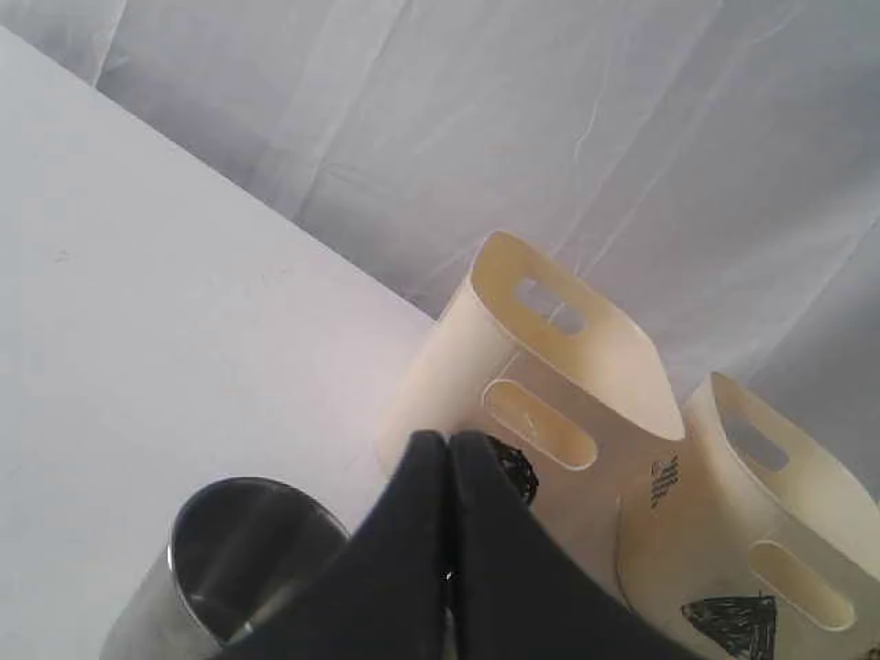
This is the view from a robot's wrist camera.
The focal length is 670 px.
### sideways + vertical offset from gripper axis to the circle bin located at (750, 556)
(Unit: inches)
right: 8.2 inches and down: 9.9 inches

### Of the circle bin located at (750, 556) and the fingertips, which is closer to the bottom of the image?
the circle bin located at (750, 556)

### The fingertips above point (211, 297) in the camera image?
no

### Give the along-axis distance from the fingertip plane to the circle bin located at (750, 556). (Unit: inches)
about 10.7 inches

